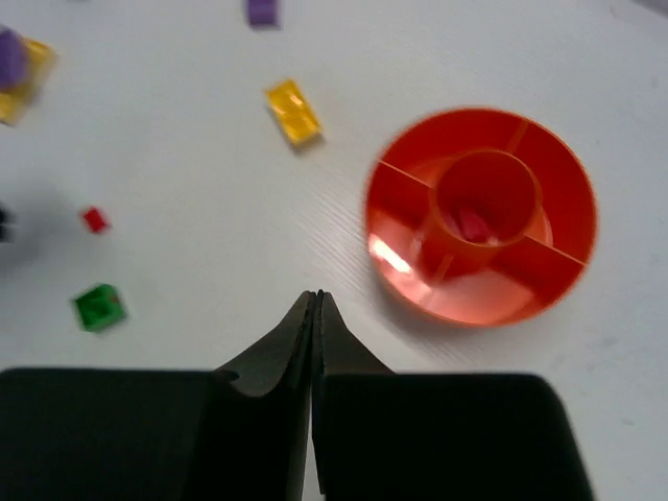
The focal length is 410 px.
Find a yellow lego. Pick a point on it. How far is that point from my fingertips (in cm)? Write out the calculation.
Where the fingertips would meet: pixel (316, 302), depth ≈ 14.9 cm
Yellow lego: pixel (295, 115), depth ≈ 37.7 cm
Forward = object depth − fingertip depth = 37.7 − 14.9 = 22.8 cm
Right of the fingertips ≈ -2.9 cm
Down from the fingertips ≈ -14.7 cm
Distance = √(forward² + right² + down²) = √(22.8² + (-2.9)² + (-14.7)²) = 27.3 cm
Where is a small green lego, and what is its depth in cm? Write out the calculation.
Pixel: (98, 307)
Opposite edges: (79, 317), (119, 297)
Span in the image = √((119 − 79)² + (317 − 297)²) = 45 px
Physical span ≈ 3.7 cm
Depth = focal length × physical span ÷ span in the image = 410 × 3.7 ÷ 45 = 33.7 cm
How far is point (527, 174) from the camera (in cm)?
24.1
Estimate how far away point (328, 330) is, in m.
0.106
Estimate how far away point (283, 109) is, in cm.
38.1
